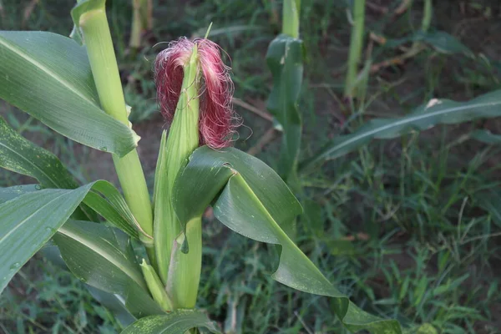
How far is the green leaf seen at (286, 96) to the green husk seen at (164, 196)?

~36.9 cm

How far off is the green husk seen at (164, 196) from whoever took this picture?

~92.2 cm

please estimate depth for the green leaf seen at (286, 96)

~124.4 cm

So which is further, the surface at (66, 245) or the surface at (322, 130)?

the surface at (322, 130)

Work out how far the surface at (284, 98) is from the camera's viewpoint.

~124.5 cm

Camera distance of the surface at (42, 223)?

~80.8 cm

